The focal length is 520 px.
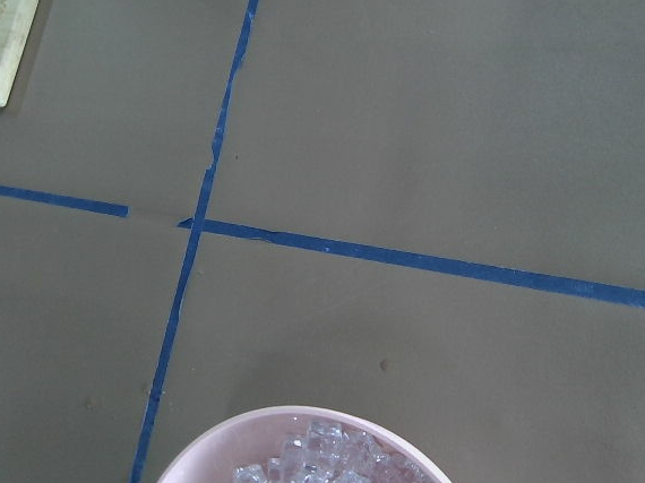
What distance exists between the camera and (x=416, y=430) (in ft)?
1.100

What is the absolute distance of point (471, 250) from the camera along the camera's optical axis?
343mm

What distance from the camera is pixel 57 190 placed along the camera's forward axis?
1.589 feet

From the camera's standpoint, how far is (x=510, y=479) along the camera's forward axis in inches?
12.27

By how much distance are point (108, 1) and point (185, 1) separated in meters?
0.091

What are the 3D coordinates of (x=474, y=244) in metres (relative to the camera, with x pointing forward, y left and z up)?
(0.343, -0.100, -0.002)

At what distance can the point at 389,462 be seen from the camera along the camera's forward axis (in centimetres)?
30.0

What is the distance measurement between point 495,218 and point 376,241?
0.081 m

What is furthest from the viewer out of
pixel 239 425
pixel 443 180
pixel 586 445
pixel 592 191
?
pixel 443 180

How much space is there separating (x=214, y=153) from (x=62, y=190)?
0.523 feet

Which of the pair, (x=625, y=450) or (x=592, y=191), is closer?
(x=625, y=450)

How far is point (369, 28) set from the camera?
1.307 feet

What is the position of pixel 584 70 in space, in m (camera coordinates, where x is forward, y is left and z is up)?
(0.337, -0.171, 0.112)

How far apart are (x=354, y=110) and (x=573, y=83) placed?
14.9 centimetres

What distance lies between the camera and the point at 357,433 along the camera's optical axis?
1.005ft

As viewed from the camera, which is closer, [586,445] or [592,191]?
[586,445]

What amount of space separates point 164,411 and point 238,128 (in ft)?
0.752

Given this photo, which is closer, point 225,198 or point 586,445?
point 586,445

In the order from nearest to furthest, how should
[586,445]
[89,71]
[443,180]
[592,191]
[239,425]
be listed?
1. [239,425]
2. [586,445]
3. [592,191]
4. [443,180]
5. [89,71]

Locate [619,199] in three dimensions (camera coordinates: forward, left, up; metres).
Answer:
(0.317, -0.182, 0.026)

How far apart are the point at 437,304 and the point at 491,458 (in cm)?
9.9

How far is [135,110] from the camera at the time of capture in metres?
0.468

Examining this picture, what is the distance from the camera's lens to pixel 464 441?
324 millimetres
